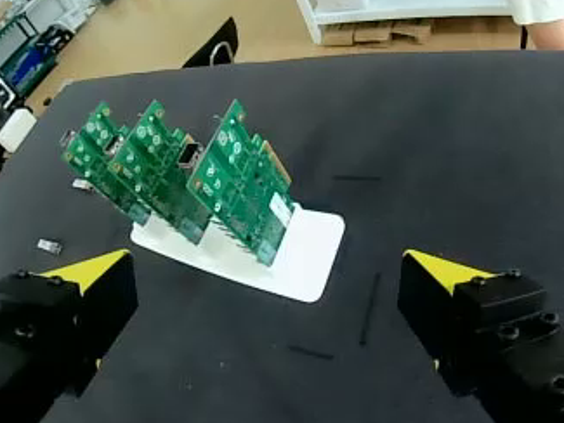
How much distance separates the camera from point [509, 37]? Measure in feet. A rough figure will do. Digits only.
4

What's the distance from my viewpoint to point [445, 40]? Measure in feet. A rough figure will do. Digits only.
4

Answer this for the image: point [394, 162] closer to the camera than point [247, 26]? Write 1 for yes and 0 for no.
1

